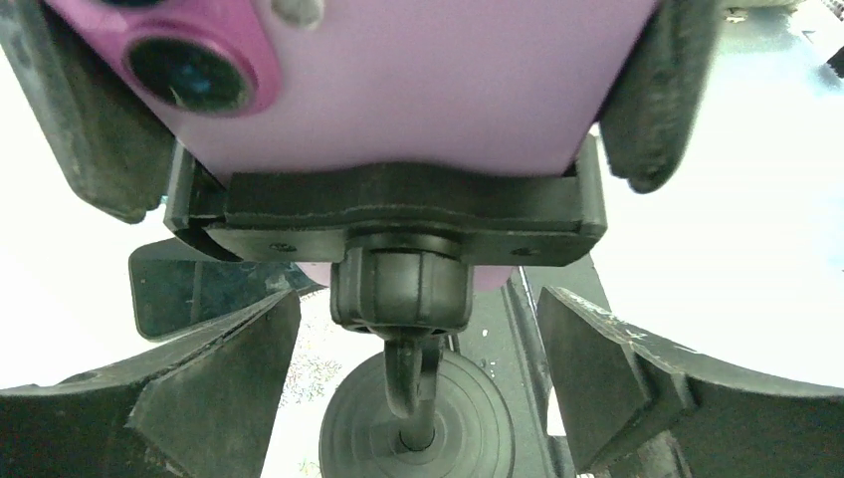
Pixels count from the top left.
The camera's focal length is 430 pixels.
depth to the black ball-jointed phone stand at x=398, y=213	7.4 cm
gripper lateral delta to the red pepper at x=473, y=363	no red pepper in view
